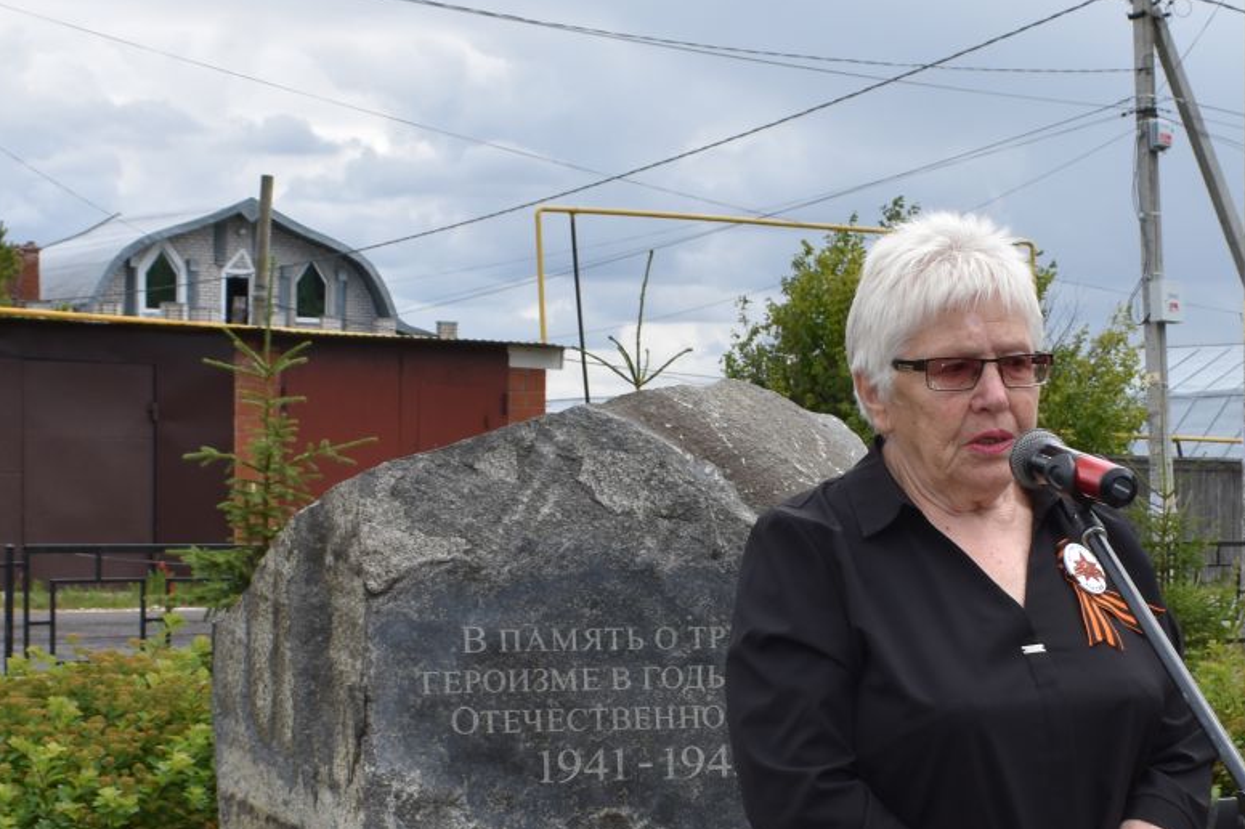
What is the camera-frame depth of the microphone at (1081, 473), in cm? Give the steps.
Edge pixels: (1011, 446), (1133, 501)
True span across the line of sight ≈ 16.3 cm
Apparent span = √((1133 − 1011)² + (501 − 446)²) = 134 px
Focal length ≈ 2500 px
Distance = focal length × true span / apparent span = 2500 × 16.3 / 134 = 304.1 cm
